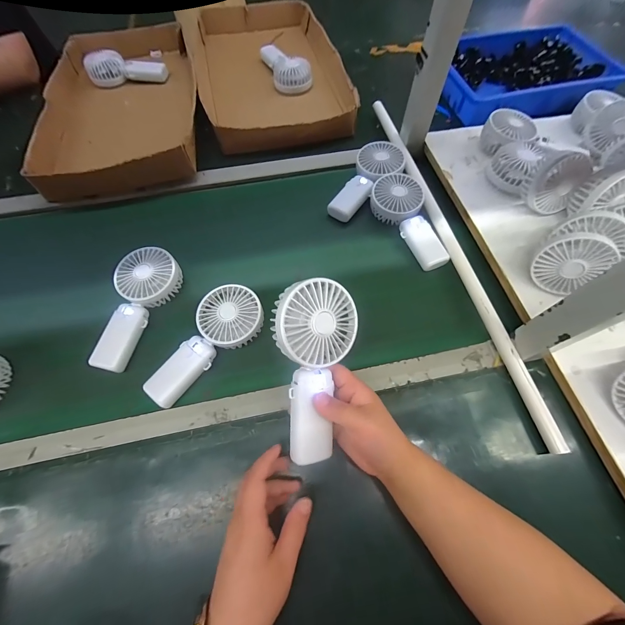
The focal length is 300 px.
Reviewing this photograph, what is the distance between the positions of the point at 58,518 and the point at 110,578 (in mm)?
86

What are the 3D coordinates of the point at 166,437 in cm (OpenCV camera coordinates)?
(-17.4, 14.9, 35.3)

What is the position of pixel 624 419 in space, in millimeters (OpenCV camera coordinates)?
(361, 123, 345)

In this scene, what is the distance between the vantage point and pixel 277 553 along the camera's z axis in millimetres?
251

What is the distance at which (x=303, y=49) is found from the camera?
0.76m

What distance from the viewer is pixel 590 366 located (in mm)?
379

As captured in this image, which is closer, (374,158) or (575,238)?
(575,238)

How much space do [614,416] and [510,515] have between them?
7.62 inches

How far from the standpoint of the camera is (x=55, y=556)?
30.8 cm

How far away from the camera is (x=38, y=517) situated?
0.33 meters

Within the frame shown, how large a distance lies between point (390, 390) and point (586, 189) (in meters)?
0.41

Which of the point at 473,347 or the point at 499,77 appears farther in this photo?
the point at 499,77

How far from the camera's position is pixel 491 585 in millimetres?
257

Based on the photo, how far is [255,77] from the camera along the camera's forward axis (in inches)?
28.26

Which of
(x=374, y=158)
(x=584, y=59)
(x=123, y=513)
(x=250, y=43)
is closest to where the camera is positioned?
(x=123, y=513)

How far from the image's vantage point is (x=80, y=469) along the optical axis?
340 mm

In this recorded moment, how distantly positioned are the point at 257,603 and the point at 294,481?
0.348 ft

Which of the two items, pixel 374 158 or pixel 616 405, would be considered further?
pixel 374 158

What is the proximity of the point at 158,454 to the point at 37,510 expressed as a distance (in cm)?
13.2

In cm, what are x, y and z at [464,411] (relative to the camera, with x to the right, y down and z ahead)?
(19.3, 12.6, 37.9)

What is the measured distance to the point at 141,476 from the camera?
13.49 inches

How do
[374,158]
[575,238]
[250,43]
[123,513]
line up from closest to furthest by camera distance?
[123,513] → [575,238] → [374,158] → [250,43]

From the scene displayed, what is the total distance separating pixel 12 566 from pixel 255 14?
1159mm
